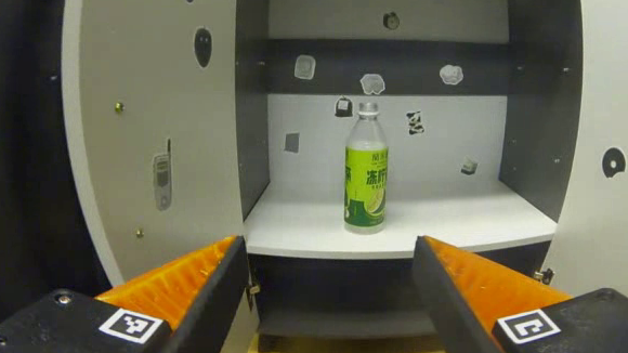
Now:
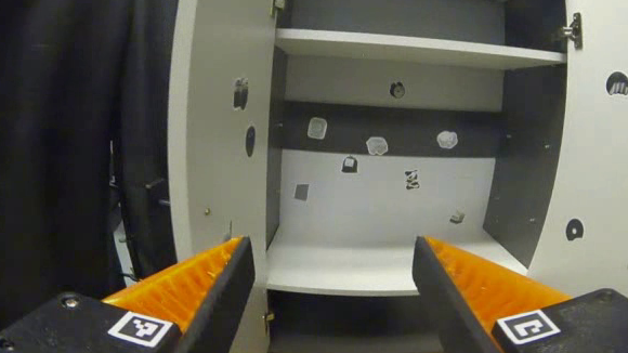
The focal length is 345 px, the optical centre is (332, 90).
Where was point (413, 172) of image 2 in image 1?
[415, 114]
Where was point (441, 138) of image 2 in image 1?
[444, 73]
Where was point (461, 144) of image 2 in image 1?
[467, 80]
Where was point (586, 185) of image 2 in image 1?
[620, 102]
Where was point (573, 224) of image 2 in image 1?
[610, 156]
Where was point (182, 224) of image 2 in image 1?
[69, 104]
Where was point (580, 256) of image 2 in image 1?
[624, 197]
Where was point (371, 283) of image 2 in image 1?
[372, 243]
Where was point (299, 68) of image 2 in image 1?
[282, 4]
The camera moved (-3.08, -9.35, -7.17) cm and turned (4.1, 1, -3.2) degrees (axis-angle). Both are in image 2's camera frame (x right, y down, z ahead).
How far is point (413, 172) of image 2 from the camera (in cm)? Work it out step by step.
Same point in image 1: (415, 114)
Lens distortion: too large to triangulate
Depth ≈ 72.3 cm
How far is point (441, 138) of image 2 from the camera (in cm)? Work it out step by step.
Same point in image 1: (444, 73)
Lens distortion: too large to triangulate
Depth ≈ 72.4 cm
